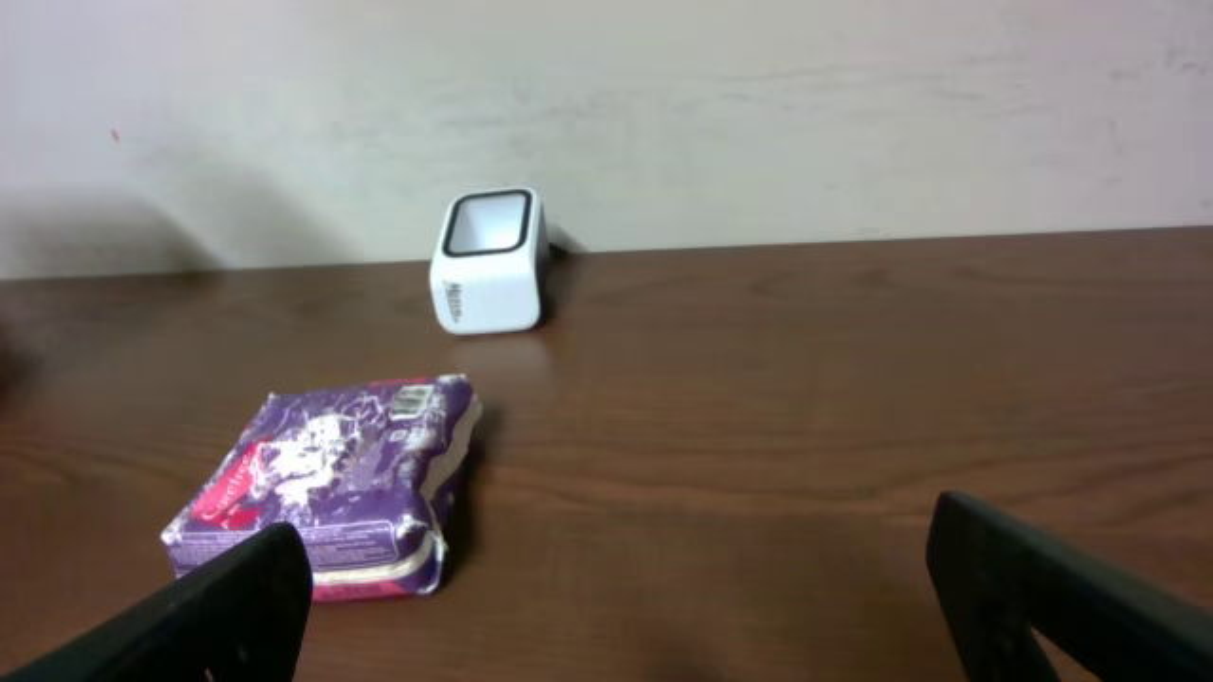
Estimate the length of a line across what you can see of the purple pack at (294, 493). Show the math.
True size ≈ 12.6 cm
Opposite edges: (191, 501), (456, 483)
Apparent size = √((456 − 191)² + (501 − 483)²) = 266 px
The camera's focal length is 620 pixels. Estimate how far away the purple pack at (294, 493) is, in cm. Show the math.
Depth = focal length × true size / apparent size = 620 × 12.6 / 266 = 29.4 cm
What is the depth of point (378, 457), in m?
0.303
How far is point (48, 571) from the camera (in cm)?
34.7
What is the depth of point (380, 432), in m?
0.321
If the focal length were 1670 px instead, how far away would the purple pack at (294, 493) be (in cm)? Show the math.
Depth = focal length × true size / apparent size = 1670 × 12.6 / 266 = 79.1 cm
